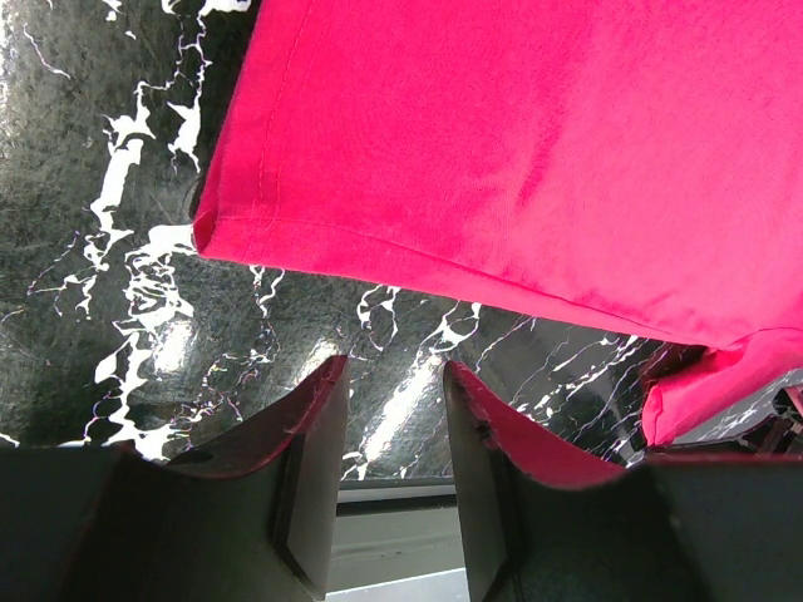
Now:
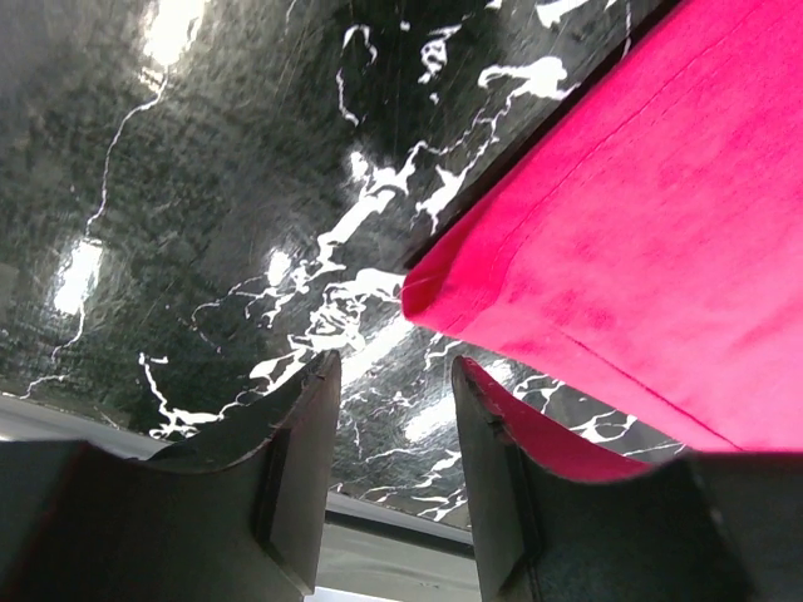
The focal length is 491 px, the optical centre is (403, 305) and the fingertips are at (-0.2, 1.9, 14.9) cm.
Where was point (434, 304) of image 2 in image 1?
[217, 231]
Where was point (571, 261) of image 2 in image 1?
[335, 162]
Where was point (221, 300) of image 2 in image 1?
[23, 305]
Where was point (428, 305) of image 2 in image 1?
[212, 234]
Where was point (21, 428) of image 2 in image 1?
out of view
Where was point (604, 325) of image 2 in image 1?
[396, 217]
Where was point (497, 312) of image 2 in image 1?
[289, 229]
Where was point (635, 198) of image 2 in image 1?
[358, 86]
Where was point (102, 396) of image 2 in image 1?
out of view
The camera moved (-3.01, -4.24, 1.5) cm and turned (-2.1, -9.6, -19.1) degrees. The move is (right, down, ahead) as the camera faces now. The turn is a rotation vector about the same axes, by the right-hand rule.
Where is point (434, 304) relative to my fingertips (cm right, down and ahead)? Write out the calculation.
Match in image 1: (217, 231)
Lens distortion: small
Without the rotation = (217, 231) rotated by (2.1, 9.6, 19.1) degrees = (339, 175)
Disparity in y = 175 - 304 = -129 px
Pixels from centre = 175 - 305 = -130 px
Depth = (focal length * move down - pixels from centre * move ahead) / disparity = (491 * (-4.24) - (-130) * 1.5) / (-129) = (-2081.84 - (-195)) / (-129) = -1886.84 / (-129) = 14.6 cm
Right of the camera = (x - centre x) * depth / focal length = (434 - 403) * 14.6 / 491 = 0.9 cm
Down from the camera = (y - centre y) * depth / focal length = (304 - 305) * 14.6 / 491 = 0.0 cm
Offset = (right, down, depth) - fingertips = (0.9, 0.0, 14.6) - (-0.2, 1.9, 14.9) = (1.1, -1.9, -0.3) cm
Is that point where the fingertips would close? maybe
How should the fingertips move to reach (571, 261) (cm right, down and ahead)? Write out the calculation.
Match in image 1: (335, 162)
Lens distortion: small
Without the rotation = (335, 162) rotated by (2.1, 9.6, 19.1) degrees = (470, 142)
Disparity in y = 142 - 261 = -119 px
Pixels from centre = 142 - 305 = -163 px
Depth = (focal length * move down - pixels from centre * move ahead) / disparity = (491 * (-4.24) - (-163) * 1.5) / (-119) = (-2081.84 - (-244.5)) / (-119) = -1837.34 / (-119) = 15.4 cm
Right of the camera = (x - centre x) * depth / focal length = (571 - 403) * 15.4 / 491 = 5.3 cm
Down from the camera = (y - centre y) * depth / focal length = (261 - 305) * 15.4 / 491 = -1.4 cm
Offset = (right, down, depth) - fingertips = (5.3, -1.4, 15.4) - (-0.2, 1.9, 14.9) = (5.5, -3.3, 0.5) cm
Is that point where the fingertips would close? no
